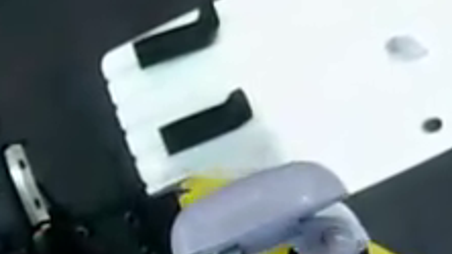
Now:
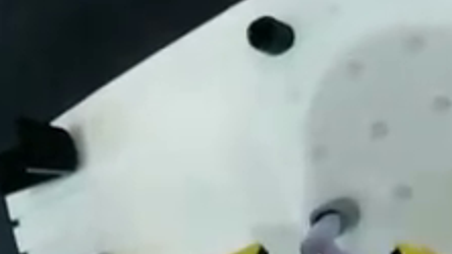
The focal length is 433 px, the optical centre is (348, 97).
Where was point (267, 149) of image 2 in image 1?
[361, 18]
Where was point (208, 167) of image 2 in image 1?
[327, 29]
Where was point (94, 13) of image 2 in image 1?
out of view
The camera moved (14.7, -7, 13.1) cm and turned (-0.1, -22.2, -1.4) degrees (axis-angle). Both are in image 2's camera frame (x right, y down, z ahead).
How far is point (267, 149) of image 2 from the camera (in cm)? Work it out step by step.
Same point in image 1: (361, 18)
Lens distortion: small
Corrected for the turn = (361, 18) rotated by (0.1, 22.2, 1.4) degrees = (542, 12)
Parallax in x = 542 - 267 = 275 px
Pixels from centre = 542 - 348 = 194 px
Depth = (focal length * move right - pixels from centre * move ahead) / parallax = (433 * 14.7 - 194 * 13.1) / 275 = (6365.1 - 2541.4) / 275 = 3823.7 / 275 = 13.9 cm
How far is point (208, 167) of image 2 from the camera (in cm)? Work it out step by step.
Same point in image 1: (327, 29)
Lens distortion: too large to triangulate
Depth ≈ 14.4 cm
